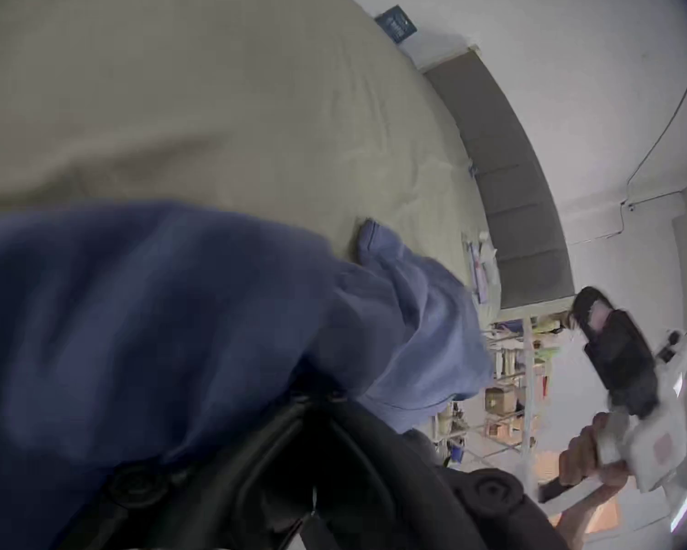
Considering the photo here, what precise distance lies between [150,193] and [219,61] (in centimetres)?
10.2

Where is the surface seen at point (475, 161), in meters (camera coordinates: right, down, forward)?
(0.505, -0.419, 0.841)

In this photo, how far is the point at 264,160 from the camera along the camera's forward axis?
0.414 ft

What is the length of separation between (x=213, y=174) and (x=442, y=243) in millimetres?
354

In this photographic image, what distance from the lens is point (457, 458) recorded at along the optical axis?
159.9cm

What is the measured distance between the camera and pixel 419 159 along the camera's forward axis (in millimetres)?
377

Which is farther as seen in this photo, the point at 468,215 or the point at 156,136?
the point at 468,215

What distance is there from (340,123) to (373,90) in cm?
16.6

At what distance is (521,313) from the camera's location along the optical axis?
29.82 inches

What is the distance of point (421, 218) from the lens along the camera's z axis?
31.9 centimetres

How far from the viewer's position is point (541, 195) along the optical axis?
717 millimetres

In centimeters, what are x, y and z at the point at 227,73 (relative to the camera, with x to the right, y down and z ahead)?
(-6.5, -11.9, 11.1)

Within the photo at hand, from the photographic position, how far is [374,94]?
0.298 meters

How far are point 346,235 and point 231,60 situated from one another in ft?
0.467

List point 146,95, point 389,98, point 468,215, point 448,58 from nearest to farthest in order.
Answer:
point 146,95 → point 389,98 → point 468,215 → point 448,58

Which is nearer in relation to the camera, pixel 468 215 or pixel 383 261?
pixel 383 261

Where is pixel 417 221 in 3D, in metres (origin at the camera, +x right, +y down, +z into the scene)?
(0.091, -0.064, 0.304)

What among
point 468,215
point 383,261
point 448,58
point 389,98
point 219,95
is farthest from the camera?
point 448,58

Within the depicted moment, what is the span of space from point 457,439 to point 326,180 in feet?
7.262

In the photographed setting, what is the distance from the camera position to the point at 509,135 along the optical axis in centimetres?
77.1

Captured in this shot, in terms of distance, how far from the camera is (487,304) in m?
0.664

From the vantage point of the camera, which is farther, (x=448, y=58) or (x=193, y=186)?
(x=448, y=58)

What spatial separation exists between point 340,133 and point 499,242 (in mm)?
808
